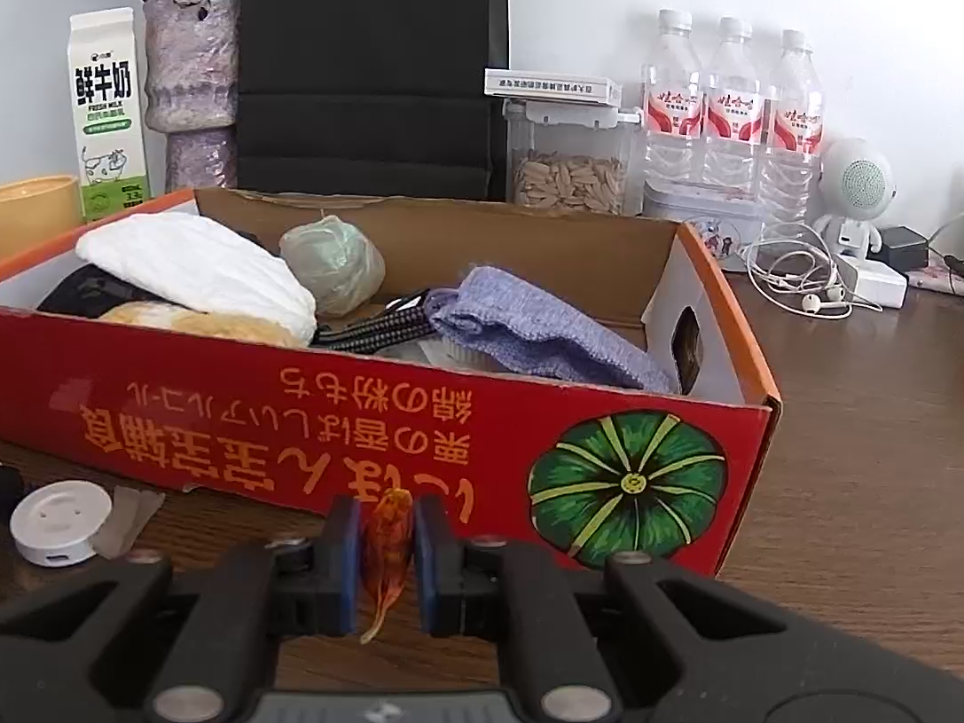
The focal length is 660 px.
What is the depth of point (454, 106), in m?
0.552
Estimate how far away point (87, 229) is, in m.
0.340
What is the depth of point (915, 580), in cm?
18.0
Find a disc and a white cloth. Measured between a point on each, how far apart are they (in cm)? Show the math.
Disc: at (61, 522), depth ≈ 21.2 cm
White cloth: at (199, 270), depth ≈ 28.6 cm
Gap across the image ≈ 10.4 cm
Depth gap = 28.6 - 21.2 = 7.4 cm
Straight-line distance = √(gap across the image² + depth gap²) = √(10.4² + 7.4²) = 12.8 cm
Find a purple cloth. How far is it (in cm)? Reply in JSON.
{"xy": [544, 323], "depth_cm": 23.4}
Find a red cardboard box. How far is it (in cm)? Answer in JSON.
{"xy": [296, 434], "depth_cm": 21.0}
